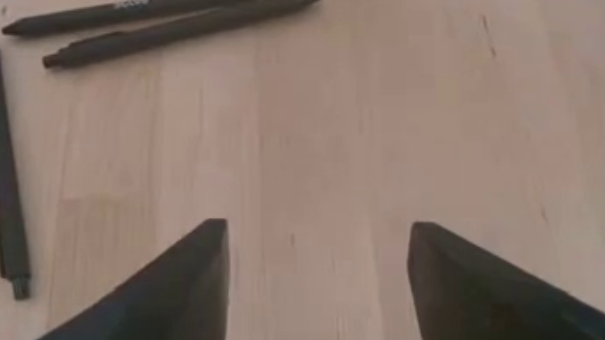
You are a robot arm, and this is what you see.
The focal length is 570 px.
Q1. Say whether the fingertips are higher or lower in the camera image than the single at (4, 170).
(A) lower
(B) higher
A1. (A)

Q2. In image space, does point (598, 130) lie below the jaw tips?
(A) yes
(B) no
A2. (B)

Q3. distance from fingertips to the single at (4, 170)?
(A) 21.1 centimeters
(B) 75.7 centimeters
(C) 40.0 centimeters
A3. (A)

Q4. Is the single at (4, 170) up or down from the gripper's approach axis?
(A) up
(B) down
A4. (B)

